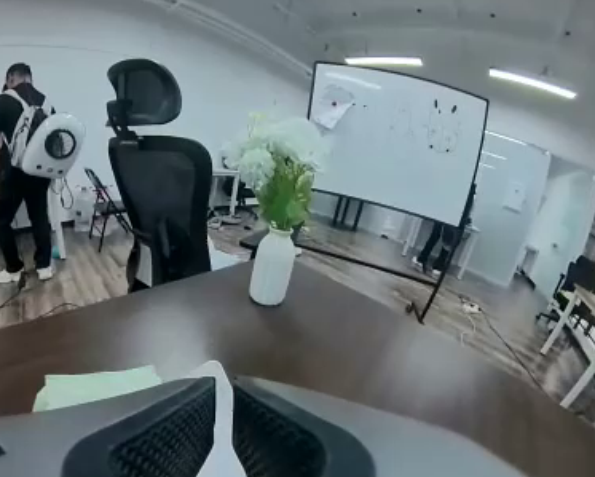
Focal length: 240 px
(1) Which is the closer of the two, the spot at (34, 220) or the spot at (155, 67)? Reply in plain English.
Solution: The spot at (155, 67) is nearer the lens.
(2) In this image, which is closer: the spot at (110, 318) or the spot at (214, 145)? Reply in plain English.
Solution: The spot at (110, 318) is closer.
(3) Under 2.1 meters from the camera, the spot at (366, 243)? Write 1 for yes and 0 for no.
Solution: 0
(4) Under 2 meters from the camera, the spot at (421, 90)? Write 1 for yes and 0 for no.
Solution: 1
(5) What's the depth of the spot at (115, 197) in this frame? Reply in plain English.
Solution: Close to 2.43 meters.
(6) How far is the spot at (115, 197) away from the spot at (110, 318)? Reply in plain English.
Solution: The distance is about 3.02 meters.
